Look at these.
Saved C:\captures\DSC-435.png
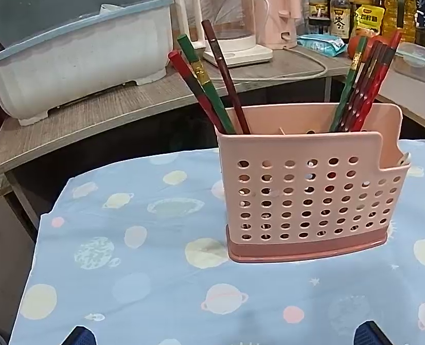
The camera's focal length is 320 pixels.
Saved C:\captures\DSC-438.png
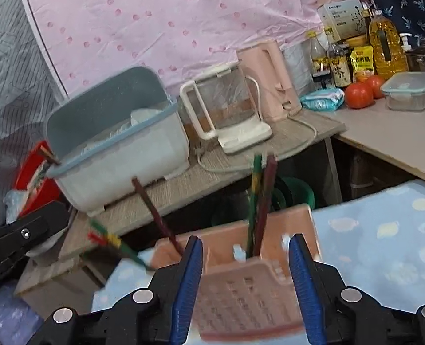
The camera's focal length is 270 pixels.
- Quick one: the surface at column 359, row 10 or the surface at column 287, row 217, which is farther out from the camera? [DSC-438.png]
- The surface at column 359, row 10, by depth.
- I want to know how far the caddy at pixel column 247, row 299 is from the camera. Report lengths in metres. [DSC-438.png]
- Somewhere near 0.268 meters.
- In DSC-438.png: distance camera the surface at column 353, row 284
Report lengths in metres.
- Roughly 0.312 meters.
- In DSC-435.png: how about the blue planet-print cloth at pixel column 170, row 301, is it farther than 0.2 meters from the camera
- yes
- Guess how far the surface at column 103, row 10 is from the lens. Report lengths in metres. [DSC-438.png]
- The depth is 0.741 meters.
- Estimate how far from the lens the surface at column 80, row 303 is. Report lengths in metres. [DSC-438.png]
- Close to 0.734 meters.
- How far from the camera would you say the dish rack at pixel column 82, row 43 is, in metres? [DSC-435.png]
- The dish rack at pixel column 82, row 43 sits about 0.527 meters away.
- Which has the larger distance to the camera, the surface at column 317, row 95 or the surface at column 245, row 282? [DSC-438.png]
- The surface at column 317, row 95, it's more distant.
